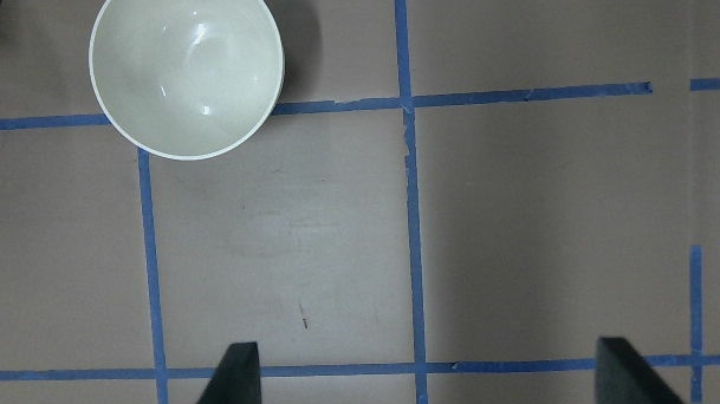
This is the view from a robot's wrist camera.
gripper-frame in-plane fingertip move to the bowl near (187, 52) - left 18.2 cm / up 11.2 cm
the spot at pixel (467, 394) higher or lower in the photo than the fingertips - lower
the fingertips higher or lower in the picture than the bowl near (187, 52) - lower
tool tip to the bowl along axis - 32.9 cm
